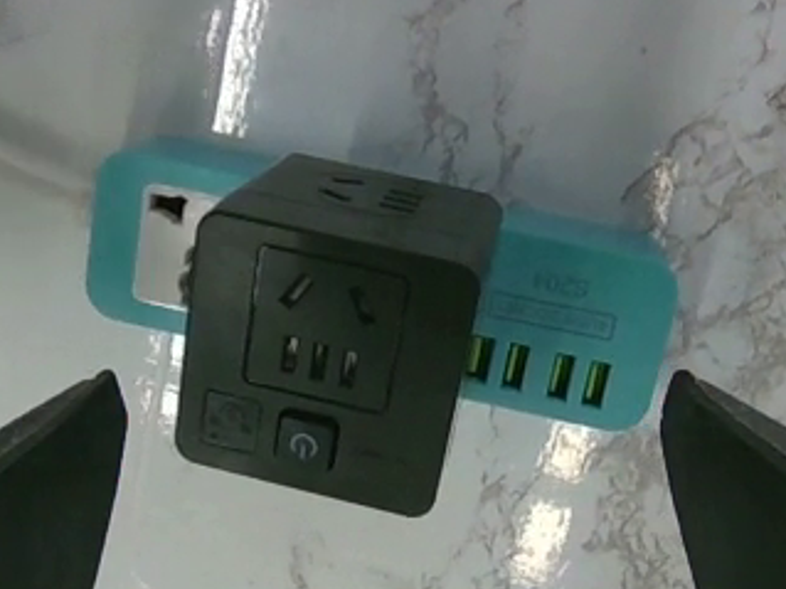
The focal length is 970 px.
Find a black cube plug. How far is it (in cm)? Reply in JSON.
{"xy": [338, 272], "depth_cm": 19.2}
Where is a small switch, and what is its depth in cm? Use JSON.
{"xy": [304, 439], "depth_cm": 20.3}
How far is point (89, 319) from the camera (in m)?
0.305
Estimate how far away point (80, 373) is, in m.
0.310
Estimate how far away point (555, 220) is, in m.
0.268
